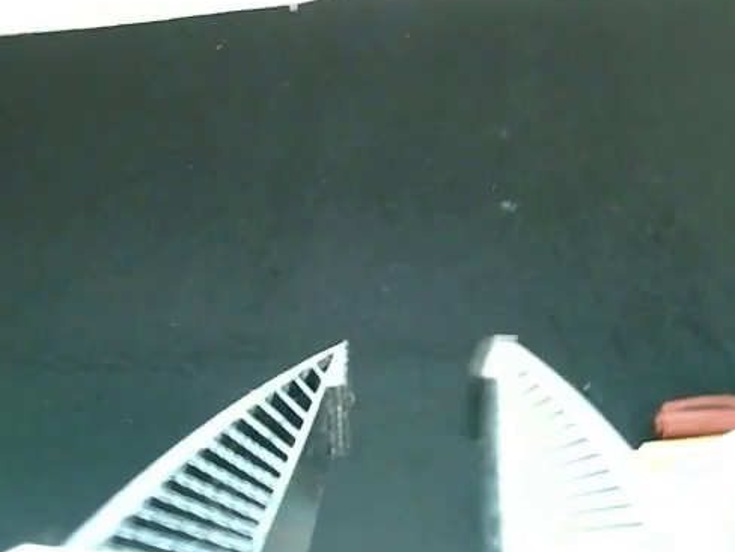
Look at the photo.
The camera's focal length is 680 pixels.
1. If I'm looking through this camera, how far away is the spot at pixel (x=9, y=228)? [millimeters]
435
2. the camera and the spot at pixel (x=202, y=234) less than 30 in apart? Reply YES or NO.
YES.
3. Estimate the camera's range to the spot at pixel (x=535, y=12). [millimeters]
435
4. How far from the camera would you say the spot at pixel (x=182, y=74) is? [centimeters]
47.9
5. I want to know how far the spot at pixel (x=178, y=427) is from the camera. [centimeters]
33.8
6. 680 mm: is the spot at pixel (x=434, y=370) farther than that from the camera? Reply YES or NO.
NO.
